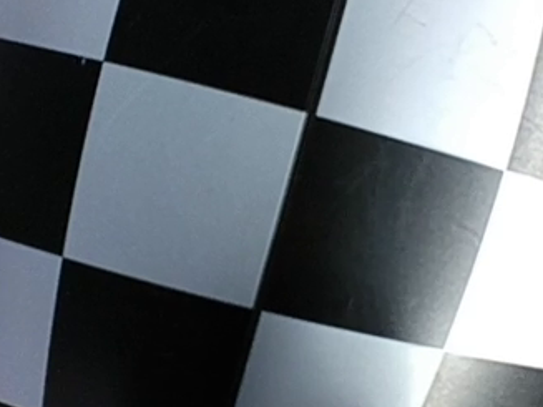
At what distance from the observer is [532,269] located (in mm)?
89

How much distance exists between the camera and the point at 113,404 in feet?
0.304

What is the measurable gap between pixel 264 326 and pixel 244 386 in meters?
0.012

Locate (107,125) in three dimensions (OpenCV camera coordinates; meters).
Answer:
(-0.025, -0.012, 0.084)

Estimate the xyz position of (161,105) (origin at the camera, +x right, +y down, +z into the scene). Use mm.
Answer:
(-16, -15, 83)

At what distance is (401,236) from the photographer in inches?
3.44

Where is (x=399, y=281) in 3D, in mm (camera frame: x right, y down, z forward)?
(20, 12, 89)

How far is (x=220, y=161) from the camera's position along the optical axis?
0.085 metres

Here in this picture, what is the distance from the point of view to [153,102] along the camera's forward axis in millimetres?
83

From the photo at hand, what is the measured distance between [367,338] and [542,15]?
0.195 feet

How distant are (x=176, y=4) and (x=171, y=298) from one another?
0.045m

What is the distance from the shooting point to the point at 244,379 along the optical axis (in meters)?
0.092

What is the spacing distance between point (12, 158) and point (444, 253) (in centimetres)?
7.0

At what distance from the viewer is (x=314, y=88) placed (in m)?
0.083

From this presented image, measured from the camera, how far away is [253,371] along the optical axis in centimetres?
9.1

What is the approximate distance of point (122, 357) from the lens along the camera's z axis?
0.298 ft

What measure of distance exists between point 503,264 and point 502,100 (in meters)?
0.027
